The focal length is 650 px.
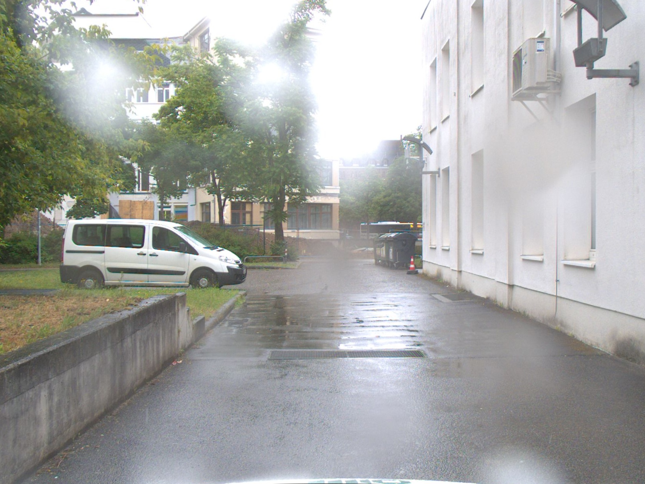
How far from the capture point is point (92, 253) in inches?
674

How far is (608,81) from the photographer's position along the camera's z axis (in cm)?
858

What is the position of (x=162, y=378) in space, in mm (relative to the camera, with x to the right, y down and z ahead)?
(-1796, 1464, 7317)

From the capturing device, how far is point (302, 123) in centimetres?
3167

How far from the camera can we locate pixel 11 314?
6254mm

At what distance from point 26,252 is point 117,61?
84.9 feet

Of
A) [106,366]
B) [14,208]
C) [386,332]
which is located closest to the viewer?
[106,366]

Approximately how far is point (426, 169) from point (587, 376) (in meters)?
15.7

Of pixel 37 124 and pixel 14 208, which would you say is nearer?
pixel 37 124

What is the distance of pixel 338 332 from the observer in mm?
10657

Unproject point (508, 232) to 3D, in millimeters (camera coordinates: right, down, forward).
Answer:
(3646, -172, 12753)

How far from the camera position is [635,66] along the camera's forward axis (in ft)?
25.7

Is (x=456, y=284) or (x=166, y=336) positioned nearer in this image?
(x=166, y=336)

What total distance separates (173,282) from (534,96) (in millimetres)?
10442

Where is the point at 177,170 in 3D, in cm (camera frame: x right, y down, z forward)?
(-747, -350, 3361)

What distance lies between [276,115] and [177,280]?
16.1 metres

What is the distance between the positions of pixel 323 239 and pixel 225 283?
161ft

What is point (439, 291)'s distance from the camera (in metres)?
16.9

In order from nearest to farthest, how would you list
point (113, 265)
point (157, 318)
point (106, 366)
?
point (106, 366) < point (157, 318) < point (113, 265)

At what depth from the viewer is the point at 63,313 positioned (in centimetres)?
615

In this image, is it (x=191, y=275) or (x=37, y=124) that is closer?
(x=37, y=124)

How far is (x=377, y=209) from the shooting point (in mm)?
75589

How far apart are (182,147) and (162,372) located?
2783 cm
